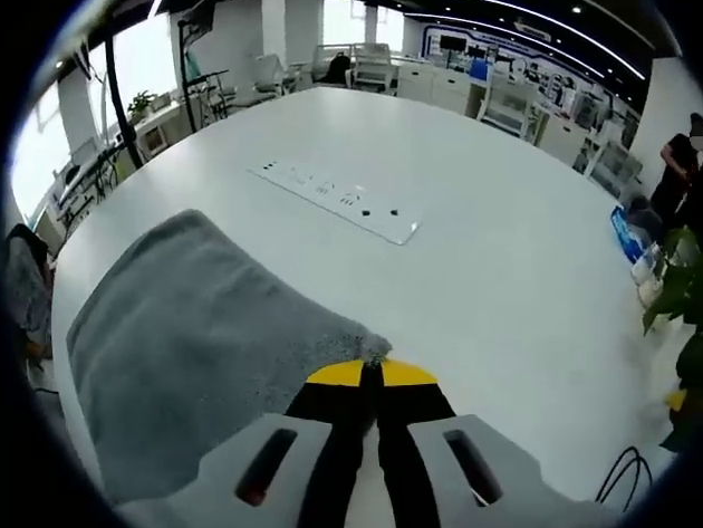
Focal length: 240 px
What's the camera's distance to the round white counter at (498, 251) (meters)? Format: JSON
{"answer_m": 0.240}

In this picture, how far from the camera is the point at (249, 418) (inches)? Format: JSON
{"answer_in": 5.1}

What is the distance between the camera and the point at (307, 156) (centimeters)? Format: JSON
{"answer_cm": 37.5}

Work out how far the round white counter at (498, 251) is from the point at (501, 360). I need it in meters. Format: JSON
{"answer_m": 0.132}

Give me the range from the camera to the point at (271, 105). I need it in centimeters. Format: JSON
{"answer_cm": 65.6}

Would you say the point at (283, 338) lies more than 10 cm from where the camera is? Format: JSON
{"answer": true}

